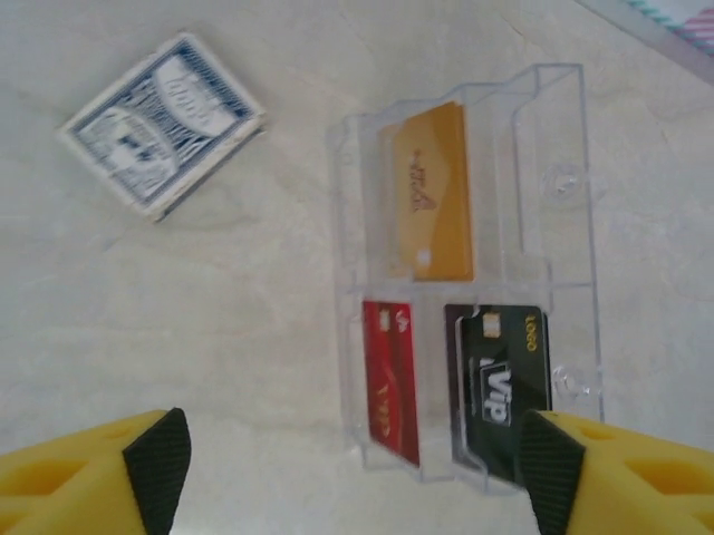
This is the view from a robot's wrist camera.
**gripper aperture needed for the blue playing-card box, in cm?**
about 9.0 centimeters

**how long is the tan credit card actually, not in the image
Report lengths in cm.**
about 8.6 centimeters

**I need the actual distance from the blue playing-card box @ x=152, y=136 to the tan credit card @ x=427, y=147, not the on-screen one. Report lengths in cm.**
about 14.7 centimeters

